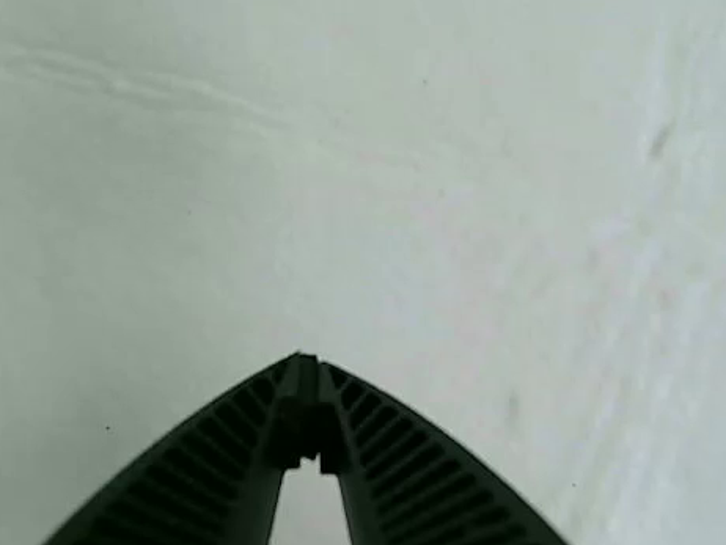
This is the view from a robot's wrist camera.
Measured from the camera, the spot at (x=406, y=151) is 22.4 cm away.
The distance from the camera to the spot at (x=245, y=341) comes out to 23.4 cm.
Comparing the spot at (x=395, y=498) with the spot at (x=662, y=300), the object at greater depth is the spot at (x=662, y=300).
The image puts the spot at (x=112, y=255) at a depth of 24.2 cm.
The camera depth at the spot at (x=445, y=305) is 22.2 cm.
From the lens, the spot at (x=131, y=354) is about 24.1 cm away.
